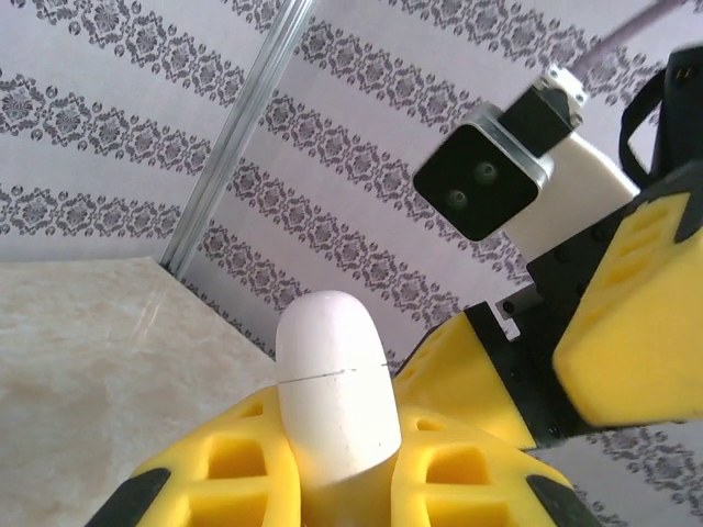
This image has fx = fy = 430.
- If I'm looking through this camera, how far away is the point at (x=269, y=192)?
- 30.6 inches
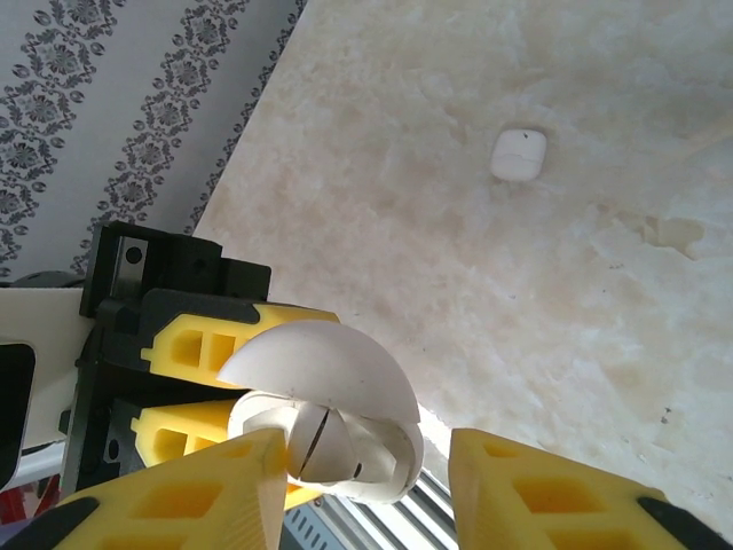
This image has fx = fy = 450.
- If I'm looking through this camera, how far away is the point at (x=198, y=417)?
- 5.2 inches
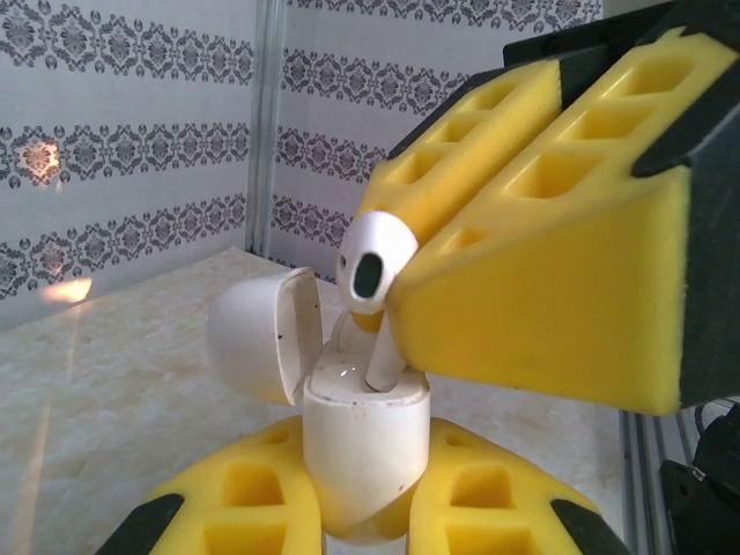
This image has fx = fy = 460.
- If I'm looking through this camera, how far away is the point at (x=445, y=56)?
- 27.0 inches
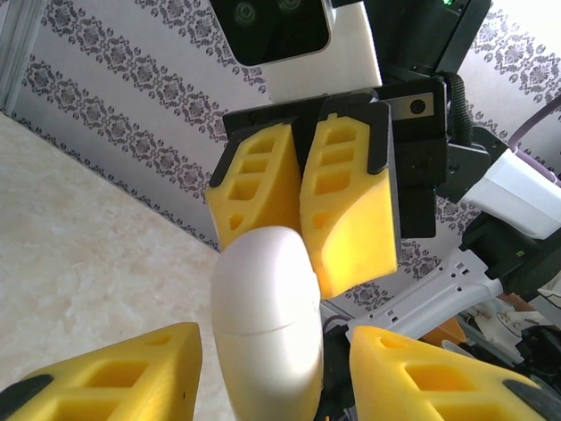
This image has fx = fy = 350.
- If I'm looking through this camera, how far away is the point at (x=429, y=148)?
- 5.8 inches
